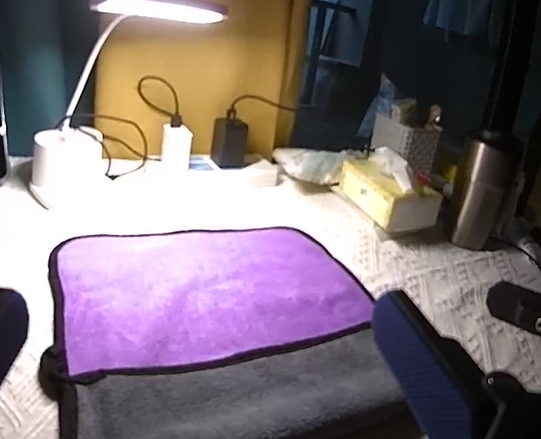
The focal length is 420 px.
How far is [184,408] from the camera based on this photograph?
25.6 cm

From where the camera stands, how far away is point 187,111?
0.591 metres

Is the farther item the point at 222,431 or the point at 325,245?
the point at 325,245

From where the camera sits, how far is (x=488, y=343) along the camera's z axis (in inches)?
15.08

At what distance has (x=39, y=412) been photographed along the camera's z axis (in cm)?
22.4

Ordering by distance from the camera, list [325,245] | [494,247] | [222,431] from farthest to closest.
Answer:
[494,247], [325,245], [222,431]

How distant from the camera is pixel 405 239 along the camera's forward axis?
1.838 feet

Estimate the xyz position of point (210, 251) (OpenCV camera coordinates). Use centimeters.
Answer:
(-6.3, 3.4, 44.3)

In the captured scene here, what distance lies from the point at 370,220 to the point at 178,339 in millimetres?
352

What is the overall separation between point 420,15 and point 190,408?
2.281 m

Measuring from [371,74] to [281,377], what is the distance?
2391 millimetres

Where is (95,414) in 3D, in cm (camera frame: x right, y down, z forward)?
(-10.5, 12.8, 22.7)

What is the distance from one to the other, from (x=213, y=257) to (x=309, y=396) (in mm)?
199

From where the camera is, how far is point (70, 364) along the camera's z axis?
265 mm

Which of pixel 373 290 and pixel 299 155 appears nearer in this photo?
pixel 373 290

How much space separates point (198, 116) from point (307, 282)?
0.314 meters

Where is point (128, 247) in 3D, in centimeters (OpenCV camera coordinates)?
(-14.7, 3.1, 41.5)

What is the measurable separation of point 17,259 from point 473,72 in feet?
6.694

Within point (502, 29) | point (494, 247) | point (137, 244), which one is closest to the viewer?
point (137, 244)

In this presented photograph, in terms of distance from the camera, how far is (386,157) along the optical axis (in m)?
0.563

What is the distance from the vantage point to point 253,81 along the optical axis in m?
0.592

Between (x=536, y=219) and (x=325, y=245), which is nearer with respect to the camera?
(x=325, y=245)

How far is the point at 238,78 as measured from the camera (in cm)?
58.4
